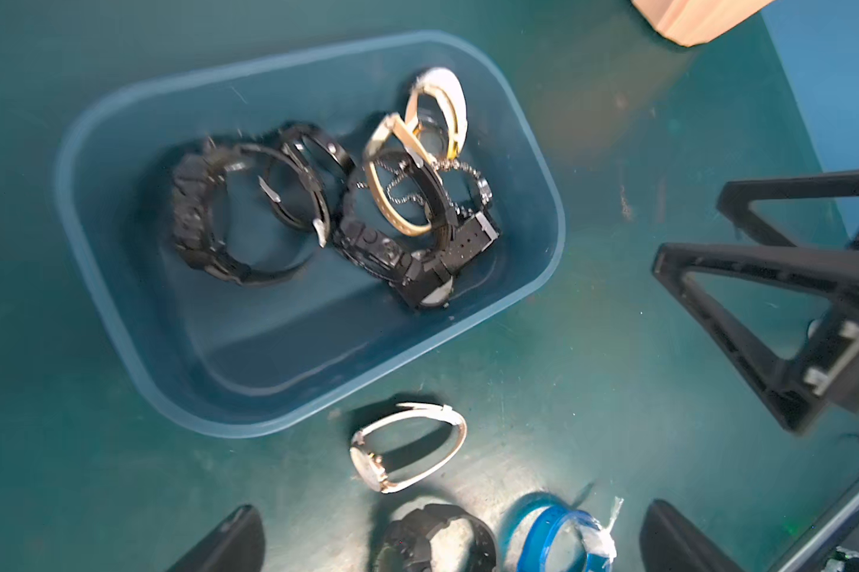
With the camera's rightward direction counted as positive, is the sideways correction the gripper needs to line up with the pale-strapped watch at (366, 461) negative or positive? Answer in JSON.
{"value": "negative"}
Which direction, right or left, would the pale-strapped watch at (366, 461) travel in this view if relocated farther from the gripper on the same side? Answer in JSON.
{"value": "left"}
